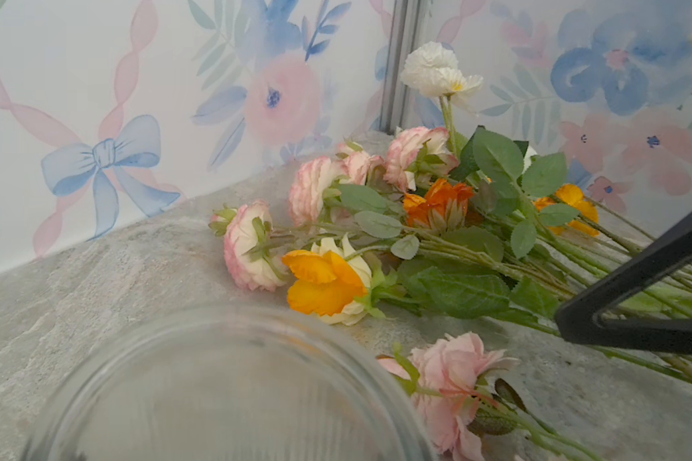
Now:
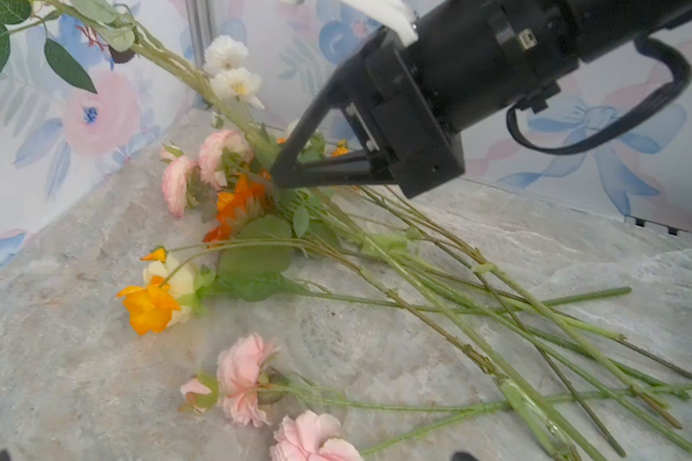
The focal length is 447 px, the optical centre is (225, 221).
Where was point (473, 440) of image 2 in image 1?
out of view
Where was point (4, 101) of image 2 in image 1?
[205, 51]
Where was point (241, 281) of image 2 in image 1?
[444, 285]
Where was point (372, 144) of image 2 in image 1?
moved
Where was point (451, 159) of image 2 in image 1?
moved
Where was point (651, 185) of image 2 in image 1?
out of view
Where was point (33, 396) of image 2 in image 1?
[162, 336]
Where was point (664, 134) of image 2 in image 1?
out of view
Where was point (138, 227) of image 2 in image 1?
hidden
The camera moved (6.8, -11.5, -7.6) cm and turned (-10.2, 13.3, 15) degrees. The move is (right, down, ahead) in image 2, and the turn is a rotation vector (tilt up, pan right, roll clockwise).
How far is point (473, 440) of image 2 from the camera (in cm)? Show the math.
In image 1: out of view, so can't triangulate
Depth: about 36.9 cm
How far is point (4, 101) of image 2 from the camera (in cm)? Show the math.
In image 1: (205, 51)
Lens distortion: small, but non-square pixels can throw off triangulation
Depth: about 54.8 cm
